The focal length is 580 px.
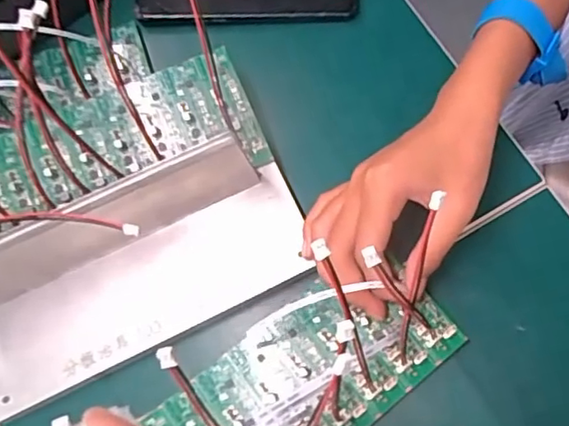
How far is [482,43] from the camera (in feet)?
1.10

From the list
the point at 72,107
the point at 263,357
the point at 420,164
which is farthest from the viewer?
the point at 72,107

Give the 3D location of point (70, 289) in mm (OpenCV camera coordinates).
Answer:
(-122, 46, 370)

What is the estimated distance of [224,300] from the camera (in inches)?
13.75

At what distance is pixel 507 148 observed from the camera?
34.4cm

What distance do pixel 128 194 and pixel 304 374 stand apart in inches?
5.38

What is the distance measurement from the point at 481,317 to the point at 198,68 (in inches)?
9.27

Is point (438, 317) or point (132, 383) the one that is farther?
point (132, 383)

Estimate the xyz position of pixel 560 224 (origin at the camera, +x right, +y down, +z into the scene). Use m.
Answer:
(0.169, 0.007, 0.329)

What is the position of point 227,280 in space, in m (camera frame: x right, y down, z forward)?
(-0.032, 0.041, 0.355)

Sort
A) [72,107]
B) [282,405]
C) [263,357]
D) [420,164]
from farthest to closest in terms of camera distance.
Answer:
1. [72,107]
2. [263,357]
3. [420,164]
4. [282,405]

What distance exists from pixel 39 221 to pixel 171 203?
0.07 m

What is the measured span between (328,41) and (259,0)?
5.6 cm

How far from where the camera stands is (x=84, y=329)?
1.175ft

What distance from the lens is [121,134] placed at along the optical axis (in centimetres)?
38.6

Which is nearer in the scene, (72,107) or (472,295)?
(472,295)

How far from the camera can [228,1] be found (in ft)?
1.39

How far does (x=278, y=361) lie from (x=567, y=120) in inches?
11.33

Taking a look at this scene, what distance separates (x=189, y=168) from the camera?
1.079 feet

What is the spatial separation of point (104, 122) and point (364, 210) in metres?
0.18

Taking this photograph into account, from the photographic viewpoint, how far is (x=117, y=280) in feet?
1.20

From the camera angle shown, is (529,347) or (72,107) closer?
(529,347)

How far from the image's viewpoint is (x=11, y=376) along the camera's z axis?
1.171 ft
